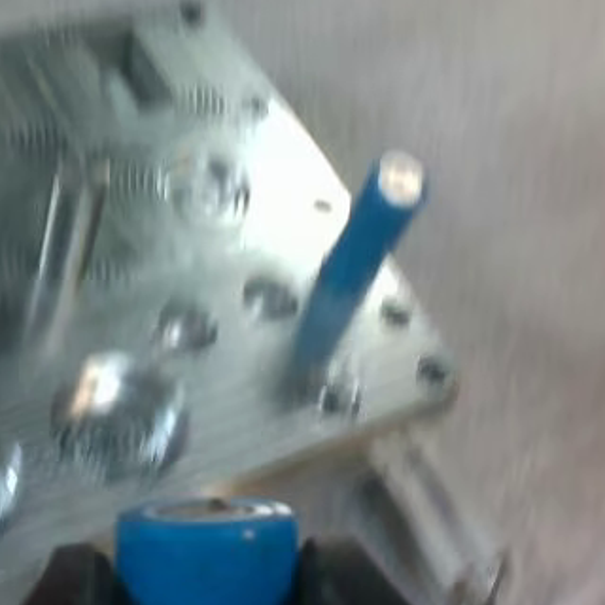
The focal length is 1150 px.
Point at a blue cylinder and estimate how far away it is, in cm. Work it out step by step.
Pixel: (205, 566)
Endpoints: (127, 601), (284, 601)
Size in the image = 284 - 127 = 157 px
Real size ≈ 1.2 cm
Distance from the camera = focal length · real size / size in the image = 1150 · 1.2 / 157 = 8.8 cm
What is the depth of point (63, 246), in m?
0.325
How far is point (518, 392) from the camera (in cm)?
42.1
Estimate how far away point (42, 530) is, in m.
0.293
